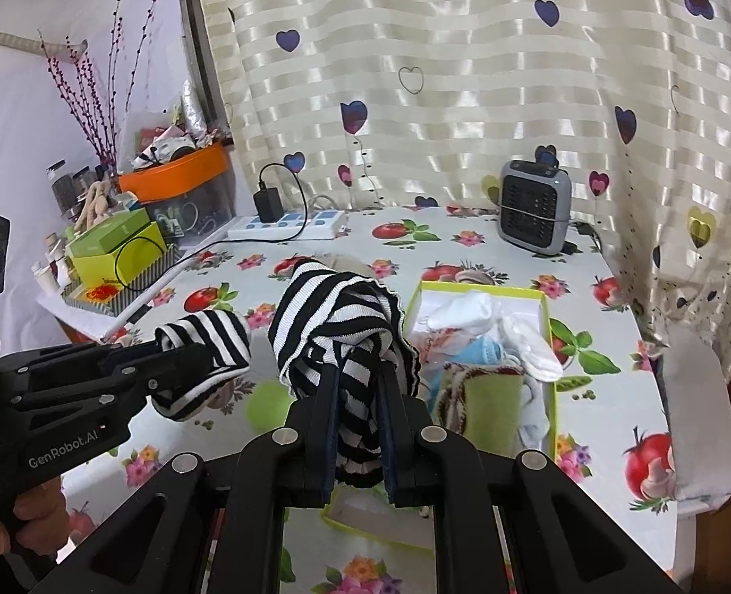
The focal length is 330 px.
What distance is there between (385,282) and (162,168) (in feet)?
1.77

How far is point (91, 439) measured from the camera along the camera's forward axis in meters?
0.08

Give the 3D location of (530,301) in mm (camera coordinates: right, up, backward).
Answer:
(190, -6, -343)

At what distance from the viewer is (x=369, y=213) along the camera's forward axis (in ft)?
2.18

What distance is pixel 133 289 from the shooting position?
534 mm

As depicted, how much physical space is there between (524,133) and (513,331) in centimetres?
40.8

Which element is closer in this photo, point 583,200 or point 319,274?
point 319,274

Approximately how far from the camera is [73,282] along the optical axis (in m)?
0.63

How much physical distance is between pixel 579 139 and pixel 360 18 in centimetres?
43.8

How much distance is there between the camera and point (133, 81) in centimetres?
59.3

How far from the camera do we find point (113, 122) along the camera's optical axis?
64.7cm

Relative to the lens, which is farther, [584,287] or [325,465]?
[584,287]

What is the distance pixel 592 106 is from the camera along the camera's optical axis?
396 millimetres

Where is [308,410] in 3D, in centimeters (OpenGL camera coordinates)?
(-1.6, -3.2, -8.7)

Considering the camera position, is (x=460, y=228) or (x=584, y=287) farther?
(x=460, y=228)

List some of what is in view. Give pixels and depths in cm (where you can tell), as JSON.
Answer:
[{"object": "sock", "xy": [340, 327], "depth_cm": 10.9}, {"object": "box", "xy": [484, 292]}]

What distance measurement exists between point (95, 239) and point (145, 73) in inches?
20.83

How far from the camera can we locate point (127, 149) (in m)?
0.59
